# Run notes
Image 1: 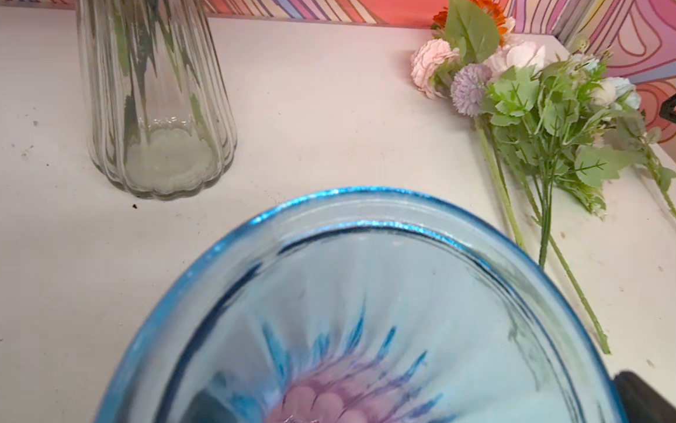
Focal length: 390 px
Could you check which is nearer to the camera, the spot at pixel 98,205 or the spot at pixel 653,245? The spot at pixel 98,205.
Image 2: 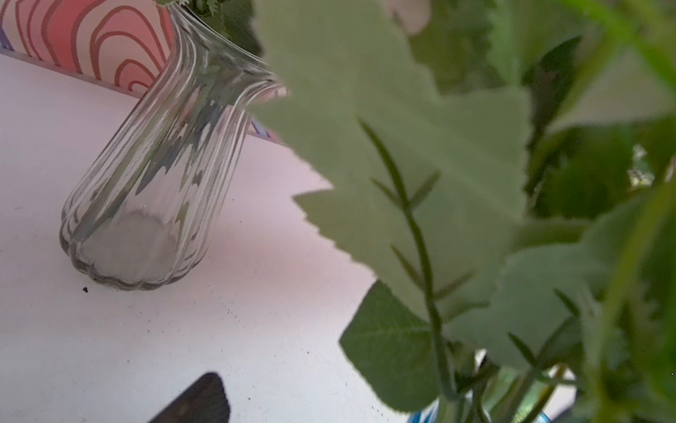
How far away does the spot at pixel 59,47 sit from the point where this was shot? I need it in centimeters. 49.7 cm.
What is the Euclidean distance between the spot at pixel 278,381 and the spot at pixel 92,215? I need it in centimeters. 18.7 cm.
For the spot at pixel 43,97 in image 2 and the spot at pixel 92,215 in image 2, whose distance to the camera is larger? The spot at pixel 43,97 in image 2.
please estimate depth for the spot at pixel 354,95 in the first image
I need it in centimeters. 47.2 cm.
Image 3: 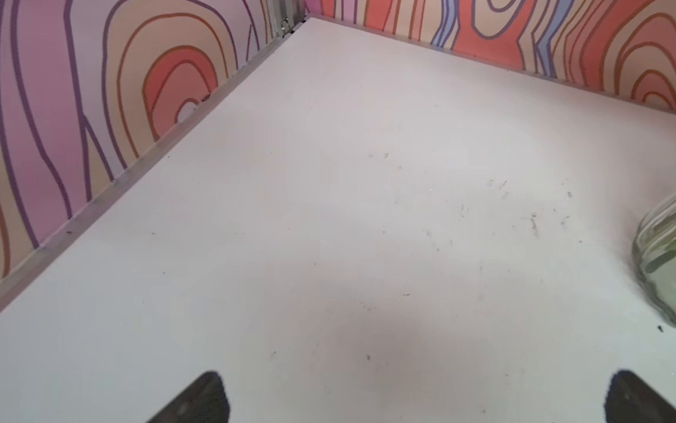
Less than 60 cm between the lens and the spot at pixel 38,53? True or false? True.
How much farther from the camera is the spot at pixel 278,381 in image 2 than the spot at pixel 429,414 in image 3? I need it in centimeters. 13.8 cm.
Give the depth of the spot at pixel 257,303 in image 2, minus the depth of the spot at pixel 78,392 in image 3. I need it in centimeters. 15.3 cm.
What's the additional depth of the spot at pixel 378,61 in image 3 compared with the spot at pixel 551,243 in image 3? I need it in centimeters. 15.3 cm.
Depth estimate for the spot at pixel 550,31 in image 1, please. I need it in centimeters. 72.2 cm.
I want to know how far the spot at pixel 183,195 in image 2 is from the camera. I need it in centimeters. 31.6 cm.
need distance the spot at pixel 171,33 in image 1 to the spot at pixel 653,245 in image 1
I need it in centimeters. 52.0 cm.
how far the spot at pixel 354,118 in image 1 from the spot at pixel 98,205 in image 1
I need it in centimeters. 24.4 cm.
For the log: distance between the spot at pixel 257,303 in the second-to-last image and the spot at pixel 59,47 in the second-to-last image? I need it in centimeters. 35.8 cm.
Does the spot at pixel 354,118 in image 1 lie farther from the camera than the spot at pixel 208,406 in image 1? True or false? True.
